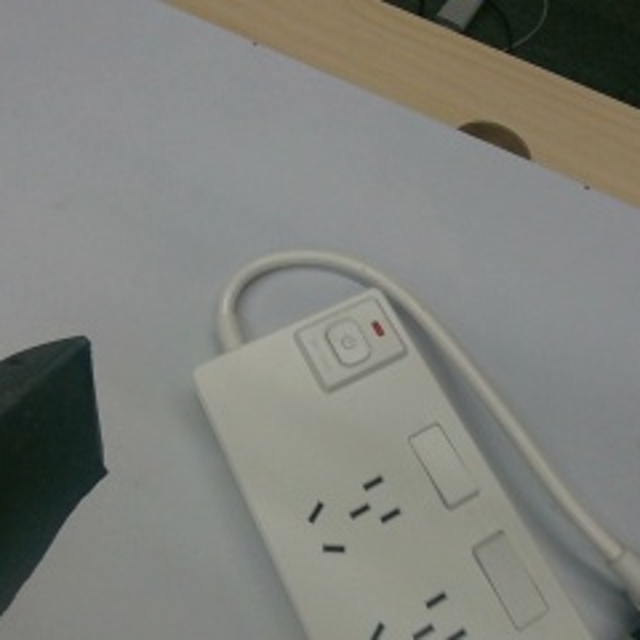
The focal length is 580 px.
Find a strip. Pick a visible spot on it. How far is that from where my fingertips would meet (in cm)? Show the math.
Where the fingertips would meet: pixel (369, 363), depth: about 11.2 cm
Strip: pixel (388, 492), depth: about 20.8 cm
Forward = object depth - fingertip depth = 20.8 - 11.2 = 9.6 cm
Right of the fingertips: about 1.4 cm
Down from the fingertips: about 5.3 cm
Straight-line distance = sqrt(forward^2 + right^2 + down^2) = sqrt(9.6^2 + 1.4^2 + 5.3^2) = 11.1 cm
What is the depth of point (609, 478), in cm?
24.0
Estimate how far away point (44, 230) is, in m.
0.270
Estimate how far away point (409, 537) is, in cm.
20.3
